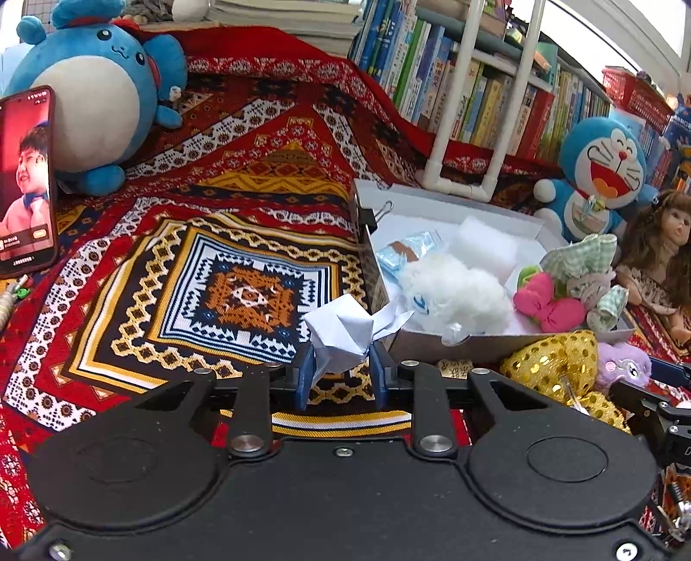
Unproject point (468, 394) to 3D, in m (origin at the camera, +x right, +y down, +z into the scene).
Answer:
(0.039, 0.039, 0.091)

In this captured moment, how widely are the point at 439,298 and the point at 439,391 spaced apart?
0.14m

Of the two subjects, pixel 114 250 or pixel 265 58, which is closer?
pixel 114 250

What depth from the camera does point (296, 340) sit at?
20.3cm

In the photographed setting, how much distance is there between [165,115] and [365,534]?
0.44m

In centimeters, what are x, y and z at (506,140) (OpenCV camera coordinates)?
(26.5, -21.5, 44.6)

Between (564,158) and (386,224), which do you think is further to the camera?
(564,158)

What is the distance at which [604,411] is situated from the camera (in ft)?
0.47

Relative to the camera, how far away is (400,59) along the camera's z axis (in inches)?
15.01

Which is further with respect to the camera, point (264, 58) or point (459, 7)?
point (459, 7)

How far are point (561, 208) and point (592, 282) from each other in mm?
303

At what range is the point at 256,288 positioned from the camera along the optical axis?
230 mm

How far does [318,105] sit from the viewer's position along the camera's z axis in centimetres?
37.9

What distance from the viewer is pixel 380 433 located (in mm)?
164

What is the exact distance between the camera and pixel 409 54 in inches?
14.95

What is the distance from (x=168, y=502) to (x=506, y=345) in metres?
0.22

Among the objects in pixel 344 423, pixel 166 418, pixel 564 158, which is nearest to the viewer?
pixel 166 418

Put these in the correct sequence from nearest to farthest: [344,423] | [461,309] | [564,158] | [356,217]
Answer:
1. [344,423]
2. [461,309]
3. [356,217]
4. [564,158]

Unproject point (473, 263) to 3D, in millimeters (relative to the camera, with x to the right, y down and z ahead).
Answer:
(108, -8, 254)

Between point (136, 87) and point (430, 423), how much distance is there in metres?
0.39

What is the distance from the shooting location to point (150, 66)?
0.881 feet

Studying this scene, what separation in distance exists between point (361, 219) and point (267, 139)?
0.657 ft

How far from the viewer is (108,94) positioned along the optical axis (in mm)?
222
